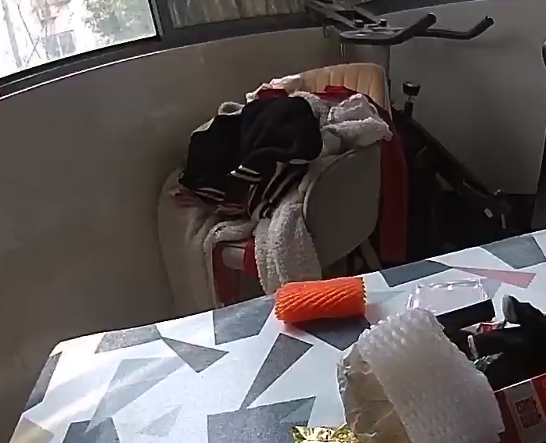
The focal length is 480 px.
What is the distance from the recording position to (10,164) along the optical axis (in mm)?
1113

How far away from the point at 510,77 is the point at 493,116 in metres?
0.15

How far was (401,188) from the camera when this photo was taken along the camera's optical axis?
1.22 m

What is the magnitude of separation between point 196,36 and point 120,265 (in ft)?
2.74

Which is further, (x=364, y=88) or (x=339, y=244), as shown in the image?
(x=364, y=88)

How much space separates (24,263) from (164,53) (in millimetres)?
724

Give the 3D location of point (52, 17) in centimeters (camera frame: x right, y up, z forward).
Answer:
(-67.8, 67.3, 131.0)

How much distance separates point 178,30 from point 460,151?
3.429ft

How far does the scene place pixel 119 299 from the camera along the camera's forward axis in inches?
52.80

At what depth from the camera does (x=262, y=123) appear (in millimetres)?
1122

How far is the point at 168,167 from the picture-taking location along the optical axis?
140.2 cm

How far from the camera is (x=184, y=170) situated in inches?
50.71

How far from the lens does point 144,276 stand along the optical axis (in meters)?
1.39

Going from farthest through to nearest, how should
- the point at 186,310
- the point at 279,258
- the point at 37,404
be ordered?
the point at 186,310, the point at 279,258, the point at 37,404

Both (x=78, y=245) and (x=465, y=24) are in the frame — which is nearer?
(x=78, y=245)

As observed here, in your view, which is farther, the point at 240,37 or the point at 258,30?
the point at 258,30

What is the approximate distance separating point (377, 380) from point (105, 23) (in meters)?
1.47

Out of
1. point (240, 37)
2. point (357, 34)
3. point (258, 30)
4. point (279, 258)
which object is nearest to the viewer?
point (279, 258)

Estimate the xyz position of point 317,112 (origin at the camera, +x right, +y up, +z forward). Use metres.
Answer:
(0.107, 0.270, 1.167)

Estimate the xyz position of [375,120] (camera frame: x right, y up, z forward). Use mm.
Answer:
(240, 244, 1111)

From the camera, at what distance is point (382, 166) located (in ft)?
3.90

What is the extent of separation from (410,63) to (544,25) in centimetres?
52.5

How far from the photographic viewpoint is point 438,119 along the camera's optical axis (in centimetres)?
160.1
